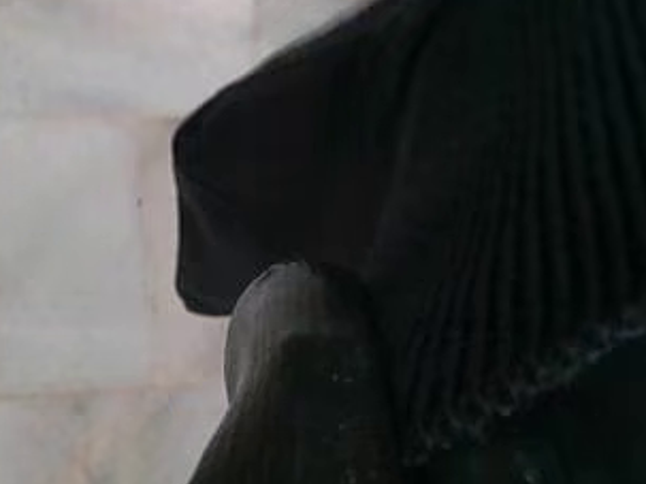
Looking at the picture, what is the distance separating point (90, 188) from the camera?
2.536 feet

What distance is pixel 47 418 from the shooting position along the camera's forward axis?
71.7cm

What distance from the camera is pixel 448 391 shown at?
62 millimetres

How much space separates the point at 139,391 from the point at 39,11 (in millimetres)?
376

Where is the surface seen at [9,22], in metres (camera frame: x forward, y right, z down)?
(0.814, -0.297, -0.208)

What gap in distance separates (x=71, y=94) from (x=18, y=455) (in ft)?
1.072

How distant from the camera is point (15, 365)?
726 mm

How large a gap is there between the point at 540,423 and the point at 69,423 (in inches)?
28.01

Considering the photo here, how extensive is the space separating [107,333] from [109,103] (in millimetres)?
217

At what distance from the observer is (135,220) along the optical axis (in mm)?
767

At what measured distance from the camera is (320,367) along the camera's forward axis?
0.212 feet

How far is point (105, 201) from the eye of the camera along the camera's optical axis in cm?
77.1

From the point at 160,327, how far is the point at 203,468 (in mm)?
697

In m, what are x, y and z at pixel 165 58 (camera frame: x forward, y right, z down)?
(0.814, -0.148, -0.173)

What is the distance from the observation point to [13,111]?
0.788m

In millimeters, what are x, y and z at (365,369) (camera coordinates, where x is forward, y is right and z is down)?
(65, 3, 10)

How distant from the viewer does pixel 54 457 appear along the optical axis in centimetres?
71.3
